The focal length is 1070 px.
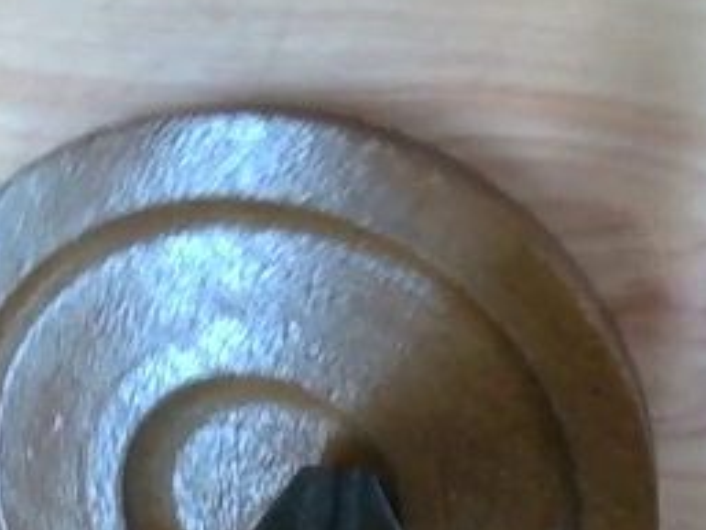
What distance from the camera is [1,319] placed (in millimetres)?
151

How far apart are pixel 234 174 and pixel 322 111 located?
1.5 centimetres

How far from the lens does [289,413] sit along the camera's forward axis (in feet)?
0.470

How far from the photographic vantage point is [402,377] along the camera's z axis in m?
0.137

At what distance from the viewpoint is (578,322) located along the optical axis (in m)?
0.131

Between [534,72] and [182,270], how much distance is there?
51 mm

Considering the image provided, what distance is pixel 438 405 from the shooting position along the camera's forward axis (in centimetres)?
13.7

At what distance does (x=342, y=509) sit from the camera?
12.4 cm

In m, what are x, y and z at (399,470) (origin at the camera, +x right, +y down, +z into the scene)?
(0.006, 0.028, 0.141)

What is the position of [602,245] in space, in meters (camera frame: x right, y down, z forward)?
(0.032, -0.002, 0.137)

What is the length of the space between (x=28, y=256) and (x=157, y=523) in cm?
4.2

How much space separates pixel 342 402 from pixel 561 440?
29mm

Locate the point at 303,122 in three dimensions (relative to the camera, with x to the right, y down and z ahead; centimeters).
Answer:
(-0.6, -1.7, 13.4)

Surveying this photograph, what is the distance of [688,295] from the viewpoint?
0.448 feet

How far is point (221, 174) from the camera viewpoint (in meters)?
0.136

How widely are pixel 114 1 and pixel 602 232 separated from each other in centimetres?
7.0

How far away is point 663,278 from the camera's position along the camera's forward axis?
137 millimetres

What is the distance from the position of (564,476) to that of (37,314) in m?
0.075
